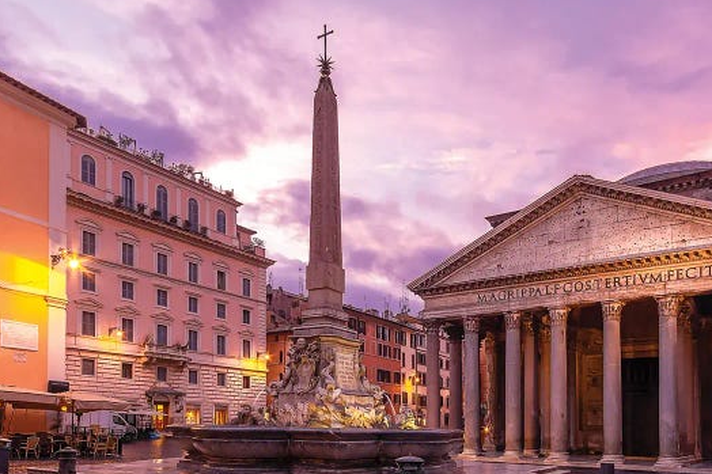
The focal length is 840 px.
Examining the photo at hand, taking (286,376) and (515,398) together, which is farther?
(515,398)

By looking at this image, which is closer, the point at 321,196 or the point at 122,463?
the point at 321,196

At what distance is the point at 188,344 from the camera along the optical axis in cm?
4576

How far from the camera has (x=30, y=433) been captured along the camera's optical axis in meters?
28.0

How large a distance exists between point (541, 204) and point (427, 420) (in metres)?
11.3

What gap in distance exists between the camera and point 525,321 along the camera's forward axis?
34.8 meters

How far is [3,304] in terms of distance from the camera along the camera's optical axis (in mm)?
27574

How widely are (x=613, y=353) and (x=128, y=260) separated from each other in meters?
24.0

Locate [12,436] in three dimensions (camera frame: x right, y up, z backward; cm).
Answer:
(-1038, -605, -2570)

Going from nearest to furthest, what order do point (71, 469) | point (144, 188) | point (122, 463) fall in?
point (71, 469), point (122, 463), point (144, 188)

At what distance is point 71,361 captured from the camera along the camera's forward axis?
38559 millimetres

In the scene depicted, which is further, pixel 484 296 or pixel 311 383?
pixel 484 296

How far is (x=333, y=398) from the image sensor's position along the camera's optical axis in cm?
1629

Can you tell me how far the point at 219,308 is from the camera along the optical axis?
1914 inches

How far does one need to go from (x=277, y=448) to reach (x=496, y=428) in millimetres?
25711

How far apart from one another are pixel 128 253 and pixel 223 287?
797 cm

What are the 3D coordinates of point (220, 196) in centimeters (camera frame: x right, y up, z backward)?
(-786, 237, -4915)

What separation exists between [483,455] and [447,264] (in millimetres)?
7950

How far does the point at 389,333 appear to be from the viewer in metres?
73.9

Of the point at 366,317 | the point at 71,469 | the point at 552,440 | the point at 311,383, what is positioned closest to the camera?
the point at 71,469

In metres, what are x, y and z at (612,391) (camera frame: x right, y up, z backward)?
(9.12, -5.52, -29.78)

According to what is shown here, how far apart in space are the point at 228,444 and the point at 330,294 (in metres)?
3.49

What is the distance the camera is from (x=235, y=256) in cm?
4960
